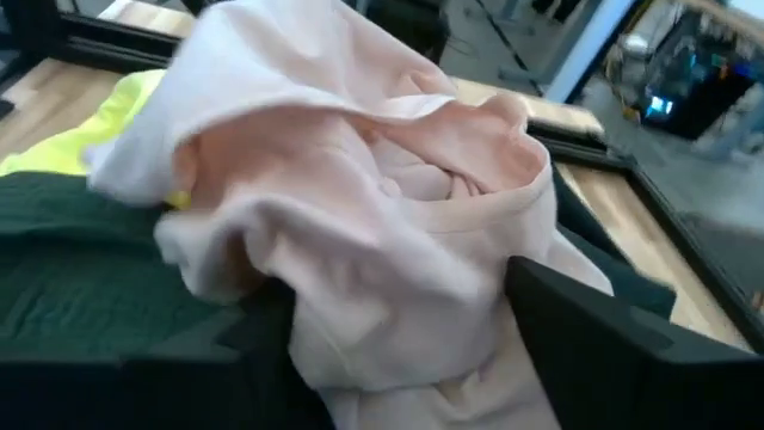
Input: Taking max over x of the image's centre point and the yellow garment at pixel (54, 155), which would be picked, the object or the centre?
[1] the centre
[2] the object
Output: [1]
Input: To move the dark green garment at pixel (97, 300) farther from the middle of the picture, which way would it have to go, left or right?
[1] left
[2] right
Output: [1]
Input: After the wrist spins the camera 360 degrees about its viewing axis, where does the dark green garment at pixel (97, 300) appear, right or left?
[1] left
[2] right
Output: [1]
